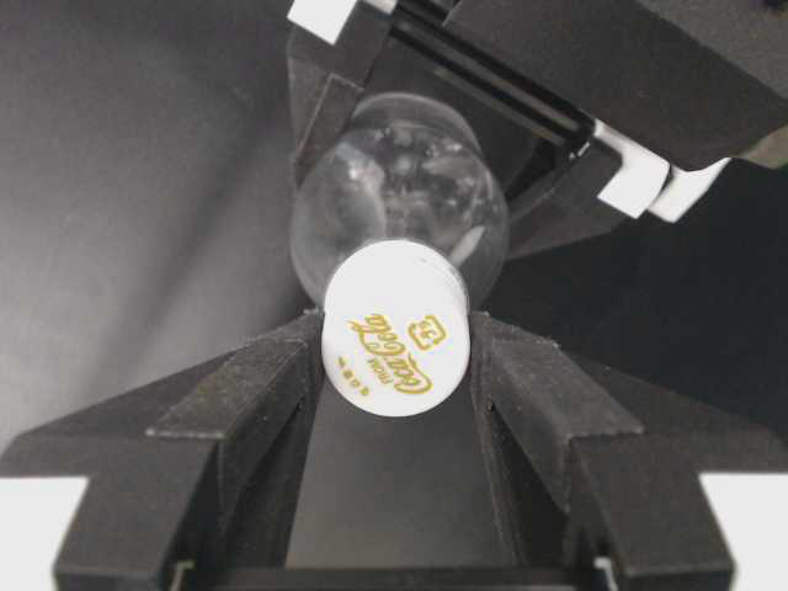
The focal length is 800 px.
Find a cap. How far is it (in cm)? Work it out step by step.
Position in the image: (397, 330)
Endpoints: (395, 239), (395, 416)
Size in the image = 416 − 239 = 177 px
Actual size ≈ 3.6 cm
Depth = focal length × actual size / size in the image = 800 × 3.6 / 177 = 16.3 cm
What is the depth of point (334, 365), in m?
0.151
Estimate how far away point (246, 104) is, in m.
0.322
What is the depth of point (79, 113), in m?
0.323
